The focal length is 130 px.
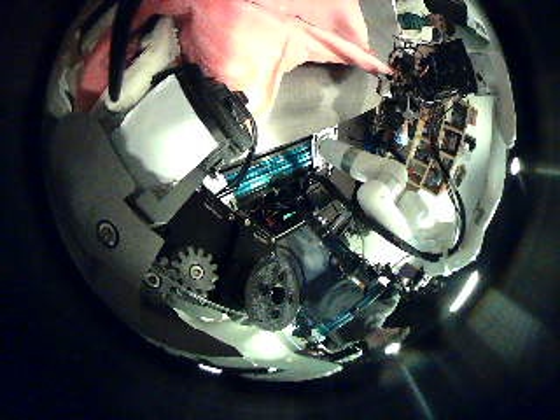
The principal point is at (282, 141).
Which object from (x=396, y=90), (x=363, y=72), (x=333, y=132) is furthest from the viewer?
(x=333, y=132)

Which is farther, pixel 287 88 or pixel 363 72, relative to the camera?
pixel 363 72

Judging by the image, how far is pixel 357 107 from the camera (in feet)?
1.39

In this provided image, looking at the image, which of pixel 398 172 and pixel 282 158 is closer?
pixel 398 172

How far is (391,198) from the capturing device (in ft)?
0.77

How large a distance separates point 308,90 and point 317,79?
0.127ft

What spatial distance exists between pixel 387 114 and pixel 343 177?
87.07 inches

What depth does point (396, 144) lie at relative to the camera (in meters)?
1.26

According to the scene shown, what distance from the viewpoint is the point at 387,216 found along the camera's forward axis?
0.23 m

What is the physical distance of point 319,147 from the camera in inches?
19.22

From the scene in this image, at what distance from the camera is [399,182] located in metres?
0.24

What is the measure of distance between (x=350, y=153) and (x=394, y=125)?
0.18 m

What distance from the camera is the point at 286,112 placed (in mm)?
295

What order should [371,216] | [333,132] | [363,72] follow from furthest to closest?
[333,132] > [363,72] > [371,216]

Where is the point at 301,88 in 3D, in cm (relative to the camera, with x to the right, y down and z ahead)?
(4.6, -12.3, 29.3)

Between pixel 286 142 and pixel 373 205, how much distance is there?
0.26 m

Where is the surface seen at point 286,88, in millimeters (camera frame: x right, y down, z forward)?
(9, -115, 275)

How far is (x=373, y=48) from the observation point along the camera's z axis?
14.68 inches

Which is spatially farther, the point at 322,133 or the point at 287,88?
the point at 322,133

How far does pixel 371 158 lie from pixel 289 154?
264mm

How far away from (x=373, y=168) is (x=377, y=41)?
50.9cm

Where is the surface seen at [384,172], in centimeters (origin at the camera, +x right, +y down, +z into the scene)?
(26.4, 8.0, 28.4)

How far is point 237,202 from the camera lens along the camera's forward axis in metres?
0.41
